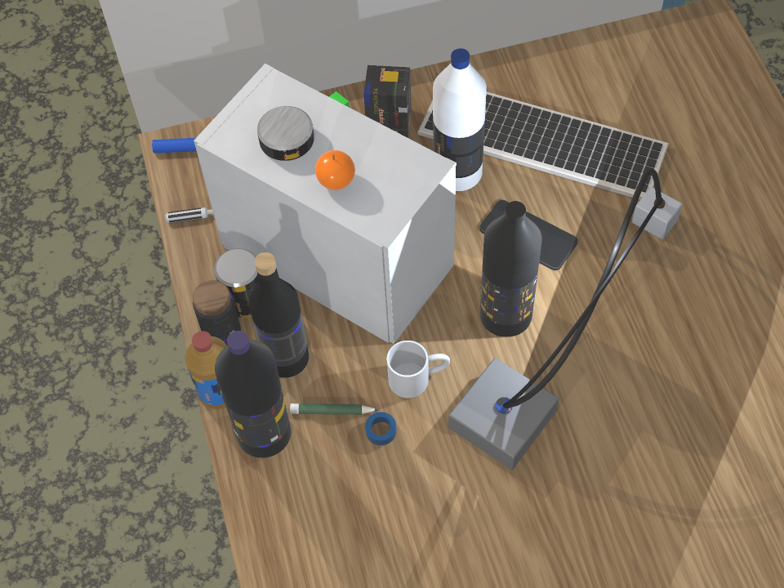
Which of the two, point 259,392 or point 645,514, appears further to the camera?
point 645,514

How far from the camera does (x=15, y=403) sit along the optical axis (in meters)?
3.05

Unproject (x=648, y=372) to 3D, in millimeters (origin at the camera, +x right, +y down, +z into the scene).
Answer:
(418, 128, 2082)

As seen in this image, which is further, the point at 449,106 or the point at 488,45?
the point at 488,45

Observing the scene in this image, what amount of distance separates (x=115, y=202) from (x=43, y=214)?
0.19 metres

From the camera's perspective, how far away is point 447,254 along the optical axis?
213.8 cm

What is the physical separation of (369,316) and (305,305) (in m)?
0.14

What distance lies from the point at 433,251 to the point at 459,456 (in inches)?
12.96

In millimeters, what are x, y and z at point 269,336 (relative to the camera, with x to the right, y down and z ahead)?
(-189, 66, 1980)

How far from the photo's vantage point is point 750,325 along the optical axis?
212.0cm

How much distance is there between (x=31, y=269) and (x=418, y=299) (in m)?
1.48

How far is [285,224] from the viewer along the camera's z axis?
2010 mm

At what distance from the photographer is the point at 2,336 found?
314.2 cm

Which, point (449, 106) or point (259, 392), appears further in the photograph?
point (449, 106)

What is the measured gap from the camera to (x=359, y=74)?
9.095ft

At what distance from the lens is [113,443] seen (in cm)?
298.6

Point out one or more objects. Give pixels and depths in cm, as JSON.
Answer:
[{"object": "can", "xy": [238, 277], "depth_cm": 207.0}]

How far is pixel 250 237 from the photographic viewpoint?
6.985ft
